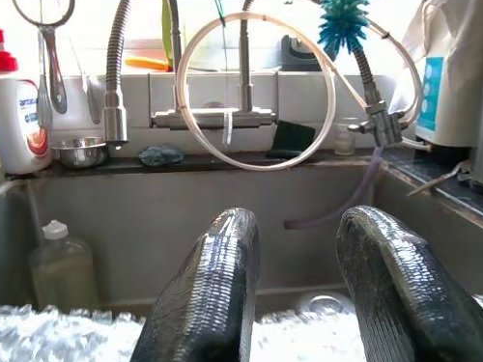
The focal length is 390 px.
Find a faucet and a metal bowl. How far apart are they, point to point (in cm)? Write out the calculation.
Faucet: pixel (114, 113), depth ≈ 38.4 cm
Metal bowl: pixel (78, 153), depth ≈ 56.6 cm
Offset across the image ≈ 12.9 cm
Depth offset = 56.6 - 38.4 = 18.2 cm
Total distance = √(offset across the image² + depth offset²) = √(12.9² + 18.2²) = 22.3 cm
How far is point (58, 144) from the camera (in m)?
0.582
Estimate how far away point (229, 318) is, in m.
0.060
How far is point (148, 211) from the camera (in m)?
0.601
